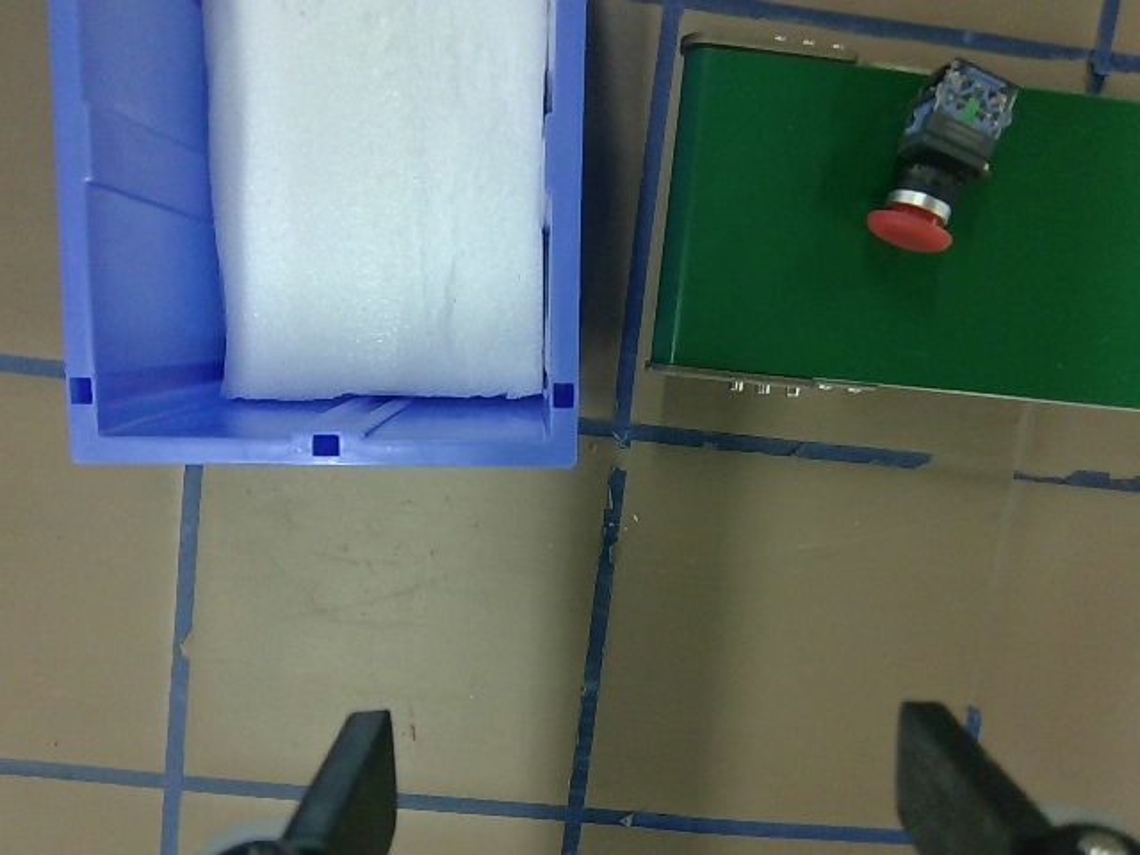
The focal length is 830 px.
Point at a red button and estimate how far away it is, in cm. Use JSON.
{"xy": [909, 227], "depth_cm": 37.8}
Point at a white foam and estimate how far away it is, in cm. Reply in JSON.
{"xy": [378, 123], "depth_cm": 41.0}
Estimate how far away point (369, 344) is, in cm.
42.3
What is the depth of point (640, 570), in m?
0.48
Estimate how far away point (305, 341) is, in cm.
42.0
